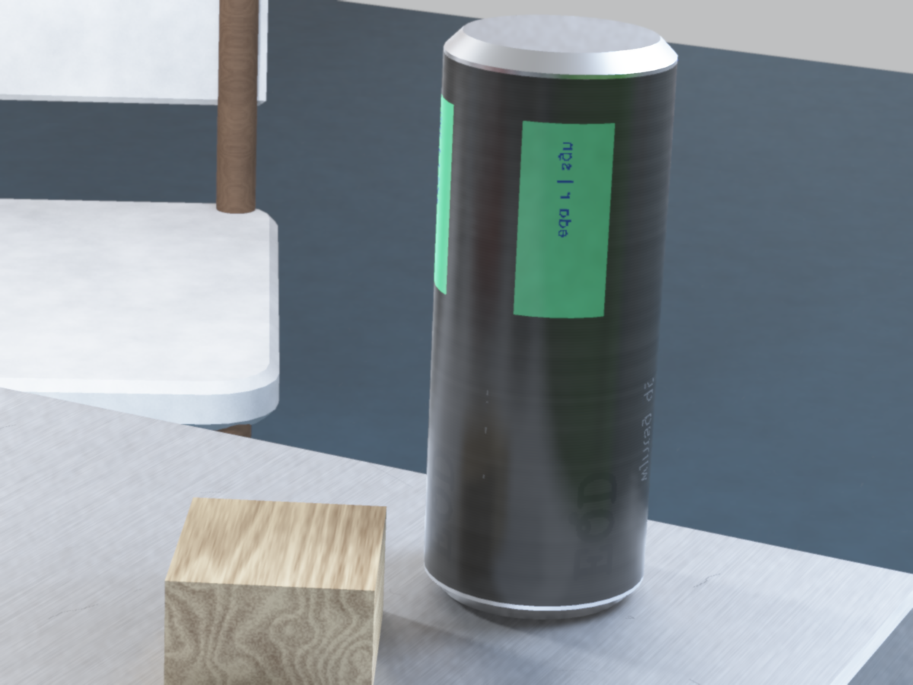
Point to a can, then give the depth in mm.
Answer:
[547, 311], 598 mm

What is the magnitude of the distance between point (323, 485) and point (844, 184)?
3.380 m

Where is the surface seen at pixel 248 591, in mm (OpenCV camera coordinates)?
(-44, 53, 571)

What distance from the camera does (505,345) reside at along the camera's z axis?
603mm

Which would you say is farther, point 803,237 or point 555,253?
point 803,237

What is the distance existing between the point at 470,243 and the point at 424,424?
2.293 meters

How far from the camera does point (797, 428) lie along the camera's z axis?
2.929m

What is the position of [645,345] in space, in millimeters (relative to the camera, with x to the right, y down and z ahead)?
(43, 1, 613)

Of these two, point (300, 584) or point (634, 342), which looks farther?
point (634, 342)

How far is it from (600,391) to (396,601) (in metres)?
0.073

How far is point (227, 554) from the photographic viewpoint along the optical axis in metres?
0.587

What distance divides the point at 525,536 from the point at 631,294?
6.1cm

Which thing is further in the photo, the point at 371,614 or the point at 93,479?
the point at 93,479

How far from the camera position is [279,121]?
427.1 cm

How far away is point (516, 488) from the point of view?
612mm

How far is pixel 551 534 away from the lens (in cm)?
61.4

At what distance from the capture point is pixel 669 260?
3567mm

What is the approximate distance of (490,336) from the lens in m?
0.604
